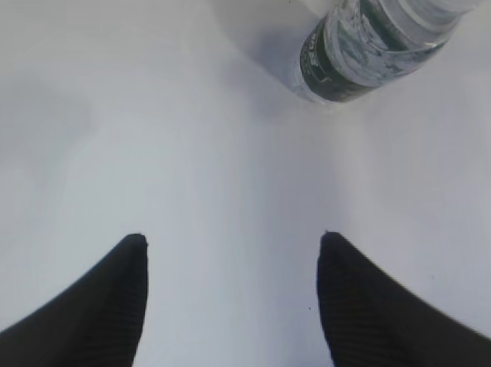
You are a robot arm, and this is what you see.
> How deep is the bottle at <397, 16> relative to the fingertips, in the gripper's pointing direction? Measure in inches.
Roughly 3.7 in.
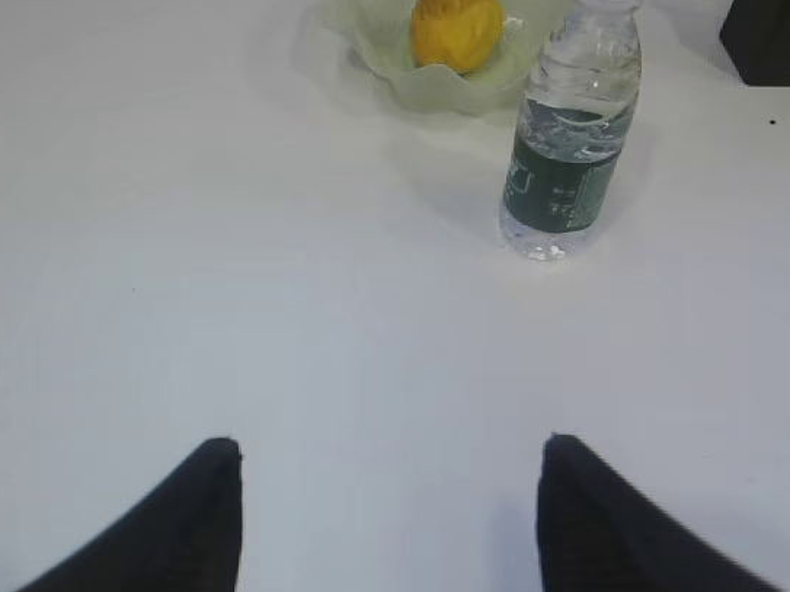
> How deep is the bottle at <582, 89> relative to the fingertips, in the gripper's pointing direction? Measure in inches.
Roughly 10.3 in.
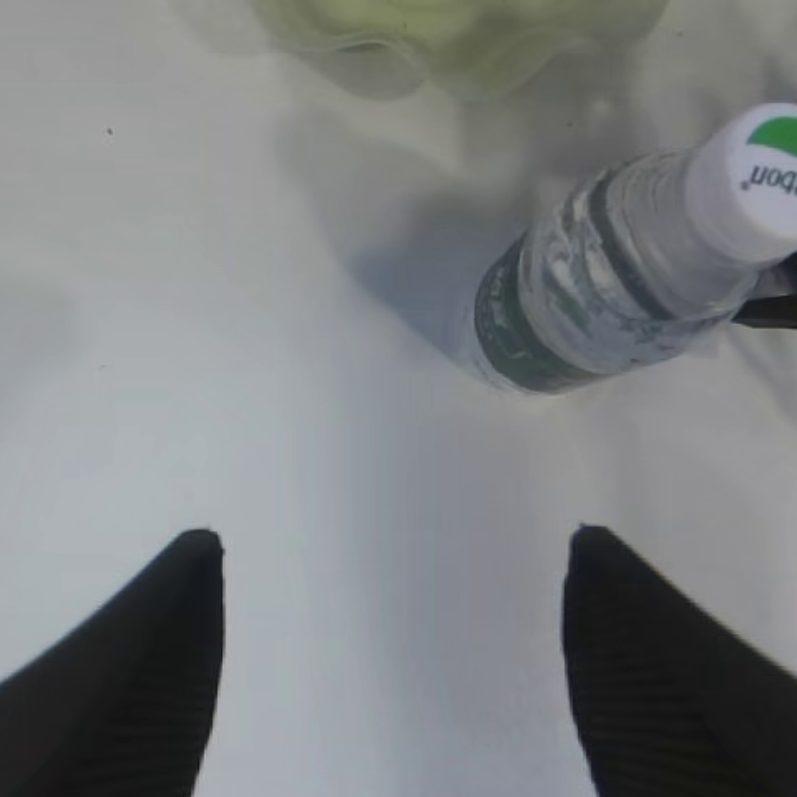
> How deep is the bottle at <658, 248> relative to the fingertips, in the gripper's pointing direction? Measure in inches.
Roughly 4.0 in.
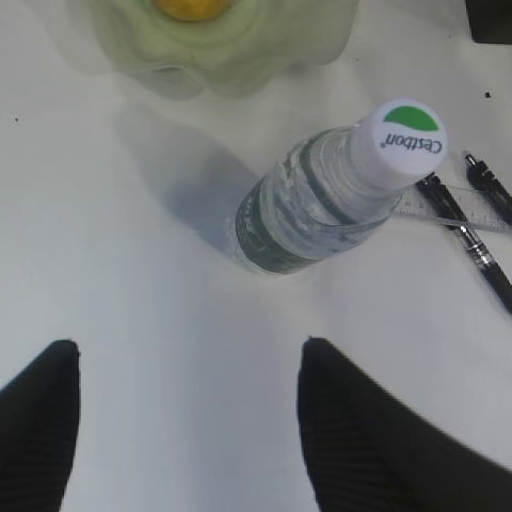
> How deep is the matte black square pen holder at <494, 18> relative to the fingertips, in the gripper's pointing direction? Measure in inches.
Roughly 13.2 in.
